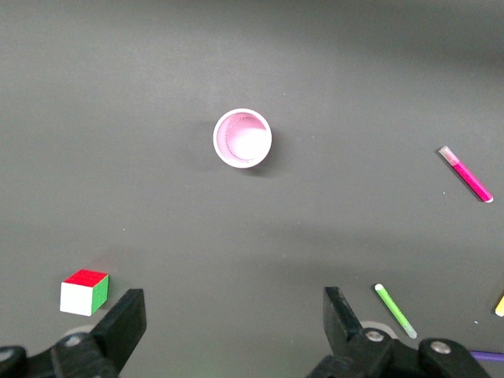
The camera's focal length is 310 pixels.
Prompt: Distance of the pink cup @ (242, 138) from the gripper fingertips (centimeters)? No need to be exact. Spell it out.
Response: Forty-two centimetres

